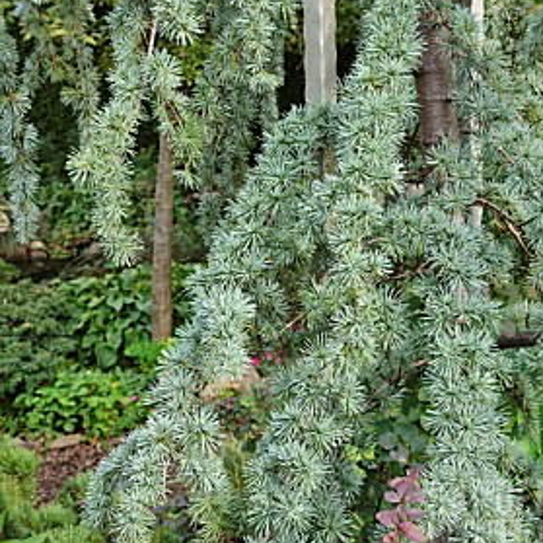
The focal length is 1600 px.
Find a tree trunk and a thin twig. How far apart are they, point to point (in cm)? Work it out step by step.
Tree trunk: at (431, 133), depth ≈ 239.4 cm
Thin twig: at (508, 222), depth ≈ 222.4 cm
Gap across the image ≈ 16.2 cm
Depth gap = 239.4 − 222.4 = 17.0 cm
Straight-line distance = √(gap across the image² + depth gap²) = √(16.2² + 17.0²) = 23.5 cm
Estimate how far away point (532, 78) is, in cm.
239.2
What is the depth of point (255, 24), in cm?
210.2
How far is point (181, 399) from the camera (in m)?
2.050
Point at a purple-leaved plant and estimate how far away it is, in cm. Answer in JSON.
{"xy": [401, 522], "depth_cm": 206.6}
